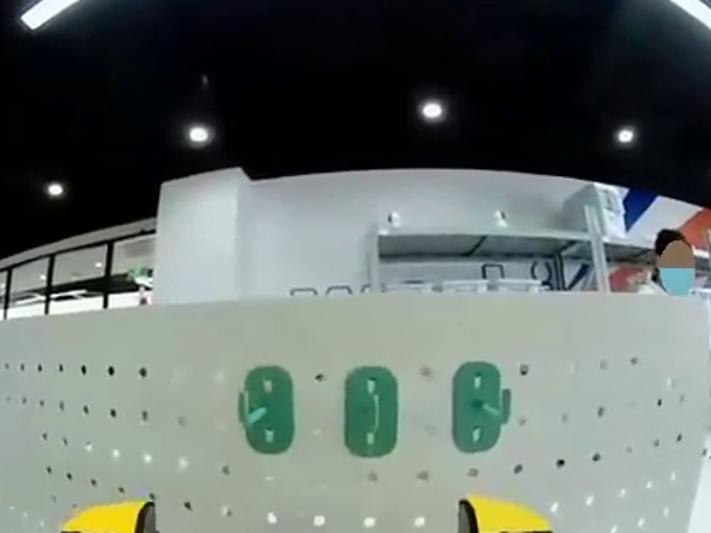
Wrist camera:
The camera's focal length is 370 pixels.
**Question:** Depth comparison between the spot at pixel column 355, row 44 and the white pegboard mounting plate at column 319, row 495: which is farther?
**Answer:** spot at pixel column 355, row 44

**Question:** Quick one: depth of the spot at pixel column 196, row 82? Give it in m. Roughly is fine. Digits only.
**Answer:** 2.3

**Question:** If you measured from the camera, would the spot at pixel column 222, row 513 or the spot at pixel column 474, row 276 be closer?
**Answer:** spot at pixel column 222, row 513

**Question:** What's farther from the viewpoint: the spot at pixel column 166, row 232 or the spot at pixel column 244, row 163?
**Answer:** spot at pixel column 244, row 163

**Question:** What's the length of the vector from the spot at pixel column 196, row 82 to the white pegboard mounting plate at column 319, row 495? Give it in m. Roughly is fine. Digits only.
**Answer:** 2.9

